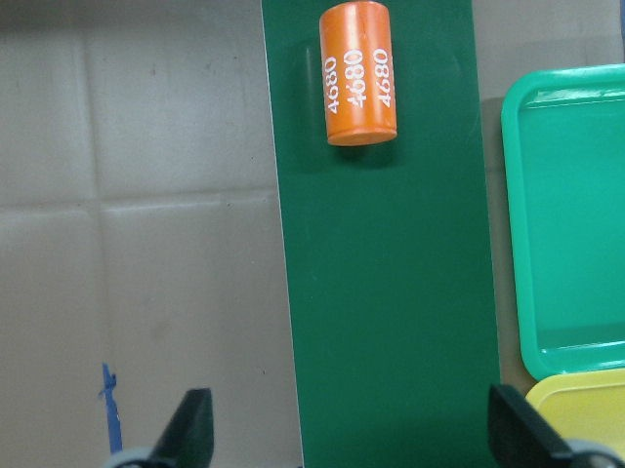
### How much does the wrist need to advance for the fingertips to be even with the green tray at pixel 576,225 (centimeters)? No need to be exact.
Close to 24 cm.

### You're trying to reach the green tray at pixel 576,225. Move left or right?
It's right for the green tray at pixel 576,225.

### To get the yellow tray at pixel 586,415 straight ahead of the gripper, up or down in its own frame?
Move the gripper down.

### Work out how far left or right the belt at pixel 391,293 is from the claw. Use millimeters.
Roughly 42 mm right.

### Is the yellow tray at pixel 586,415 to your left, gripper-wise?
nope

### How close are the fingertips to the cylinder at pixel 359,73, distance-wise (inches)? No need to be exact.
approx 8 in

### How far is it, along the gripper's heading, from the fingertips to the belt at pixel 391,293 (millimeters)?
162 mm in the pointing direction.

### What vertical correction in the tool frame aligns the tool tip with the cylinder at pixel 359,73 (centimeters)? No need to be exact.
Go 15 cm up.

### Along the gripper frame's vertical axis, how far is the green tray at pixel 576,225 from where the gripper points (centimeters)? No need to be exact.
It's 4 cm up in the gripper's frame.

